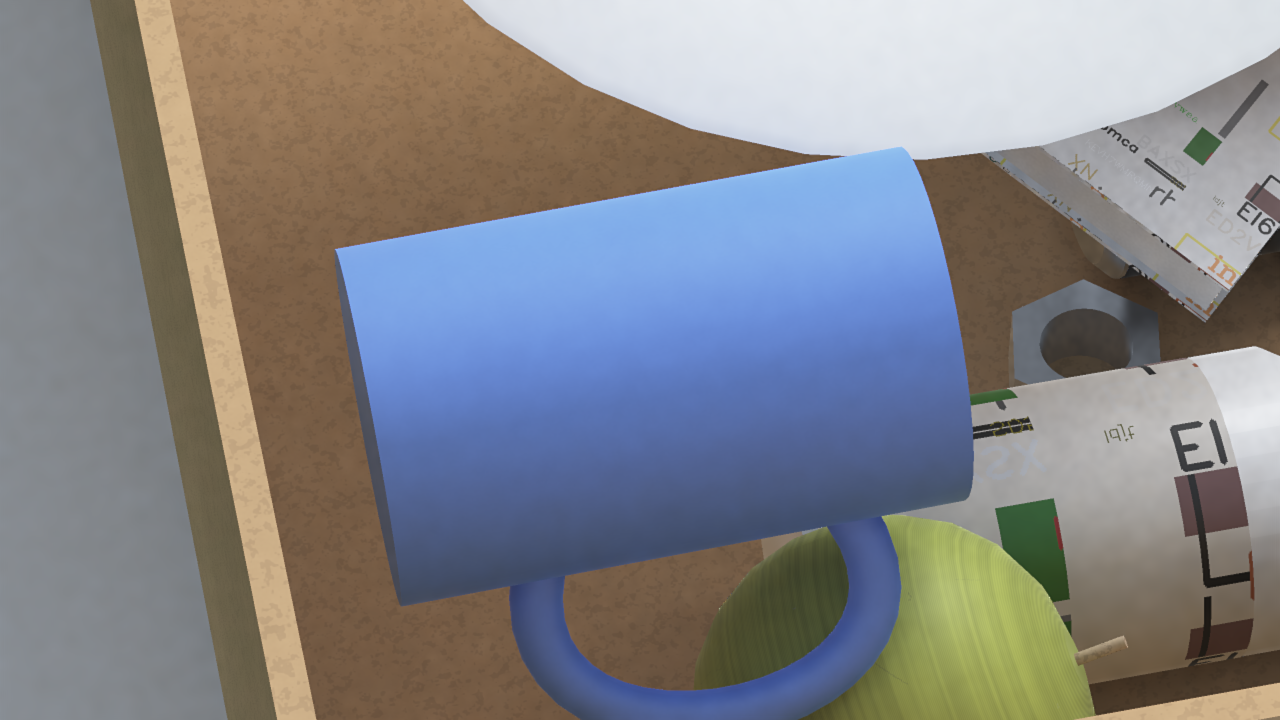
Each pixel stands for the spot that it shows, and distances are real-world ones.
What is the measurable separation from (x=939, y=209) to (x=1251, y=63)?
193mm

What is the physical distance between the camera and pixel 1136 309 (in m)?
1.124

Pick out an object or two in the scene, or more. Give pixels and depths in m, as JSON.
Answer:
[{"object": "mug", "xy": [664, 403], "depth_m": 0.911}]

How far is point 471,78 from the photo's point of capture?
46.78 inches

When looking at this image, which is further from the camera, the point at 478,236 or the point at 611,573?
the point at 611,573

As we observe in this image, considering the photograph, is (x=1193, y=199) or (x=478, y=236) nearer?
(x=478, y=236)

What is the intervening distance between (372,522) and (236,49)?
141mm

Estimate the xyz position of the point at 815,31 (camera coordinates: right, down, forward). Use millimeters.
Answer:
(34, -64, 996)

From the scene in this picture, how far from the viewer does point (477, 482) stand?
2.986ft

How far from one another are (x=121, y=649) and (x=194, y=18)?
178mm

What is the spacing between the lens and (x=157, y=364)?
44.93 inches

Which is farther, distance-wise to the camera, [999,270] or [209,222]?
[999,270]

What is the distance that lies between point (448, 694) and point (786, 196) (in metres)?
0.197

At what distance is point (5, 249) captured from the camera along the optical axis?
1.162 m

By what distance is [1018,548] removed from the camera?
1.035 m

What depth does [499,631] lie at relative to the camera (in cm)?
109.3

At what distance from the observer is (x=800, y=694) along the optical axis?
3.113 ft

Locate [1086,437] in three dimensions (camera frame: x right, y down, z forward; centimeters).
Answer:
(9.1, 1.6, 104.4)
